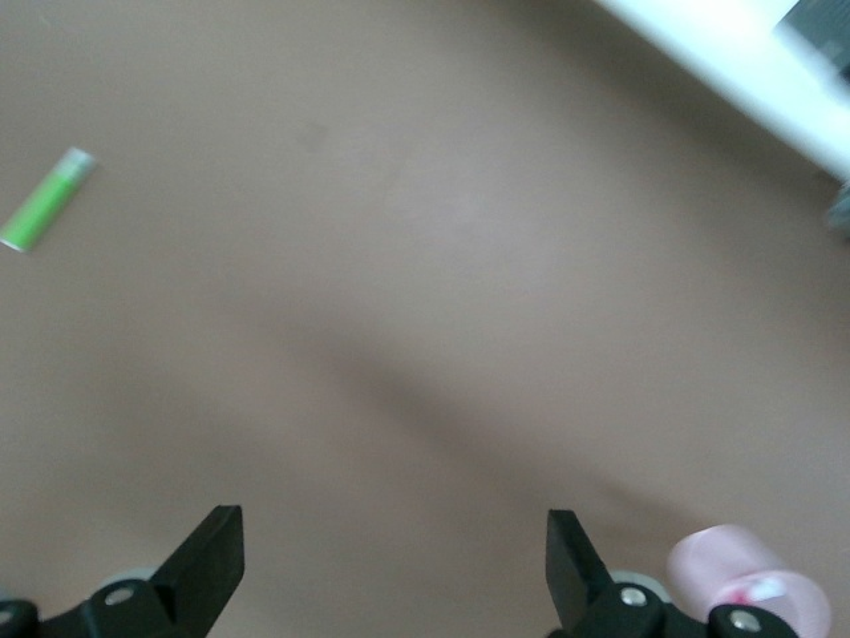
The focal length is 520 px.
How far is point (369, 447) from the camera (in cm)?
56.6
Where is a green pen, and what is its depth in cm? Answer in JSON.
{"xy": [45, 201], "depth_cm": 55.4}
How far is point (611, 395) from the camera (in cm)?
55.0
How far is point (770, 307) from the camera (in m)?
0.535
